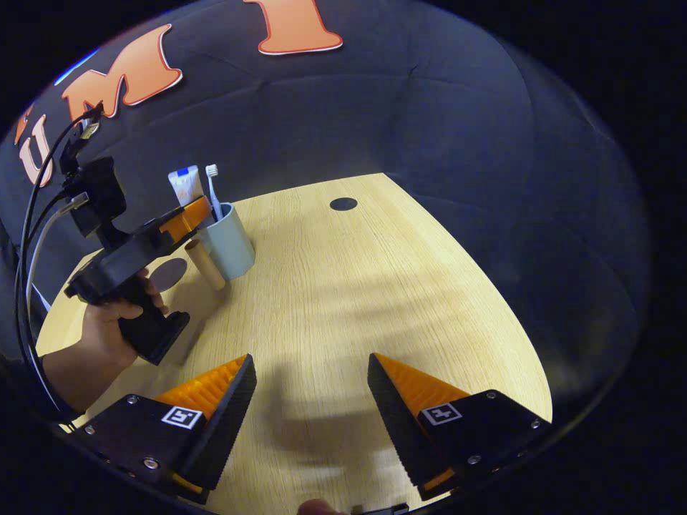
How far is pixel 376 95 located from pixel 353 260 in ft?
1.345

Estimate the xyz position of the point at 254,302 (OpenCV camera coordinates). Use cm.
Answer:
(-11.0, 6.4, 26.5)

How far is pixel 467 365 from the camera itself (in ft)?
0.588

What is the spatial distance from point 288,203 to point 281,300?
10.73 inches

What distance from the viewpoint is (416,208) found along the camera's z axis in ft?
1.320

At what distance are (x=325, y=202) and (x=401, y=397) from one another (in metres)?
0.415

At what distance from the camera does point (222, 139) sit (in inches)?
14.46

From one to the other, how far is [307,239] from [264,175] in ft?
0.812

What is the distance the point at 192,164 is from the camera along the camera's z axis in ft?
1.264

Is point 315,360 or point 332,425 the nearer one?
point 332,425

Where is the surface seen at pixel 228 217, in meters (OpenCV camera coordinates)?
(-0.141, -0.058, 0.256)

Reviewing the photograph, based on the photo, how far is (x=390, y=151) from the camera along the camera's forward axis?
1.627 ft

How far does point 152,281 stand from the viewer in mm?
307

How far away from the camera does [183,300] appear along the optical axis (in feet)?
0.889

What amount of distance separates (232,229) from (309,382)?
22.5cm

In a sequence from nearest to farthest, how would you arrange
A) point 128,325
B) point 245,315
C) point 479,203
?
point 128,325, point 245,315, point 479,203

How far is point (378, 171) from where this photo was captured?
0.539 metres

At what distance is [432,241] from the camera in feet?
1.075

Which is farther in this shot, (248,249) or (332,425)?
(248,249)

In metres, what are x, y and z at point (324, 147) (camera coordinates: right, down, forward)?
(-0.033, -0.277, 0.456)

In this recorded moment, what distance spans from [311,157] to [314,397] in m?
0.500

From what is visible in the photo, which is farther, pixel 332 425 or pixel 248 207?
pixel 248 207

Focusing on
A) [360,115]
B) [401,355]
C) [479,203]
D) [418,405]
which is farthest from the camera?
[479,203]
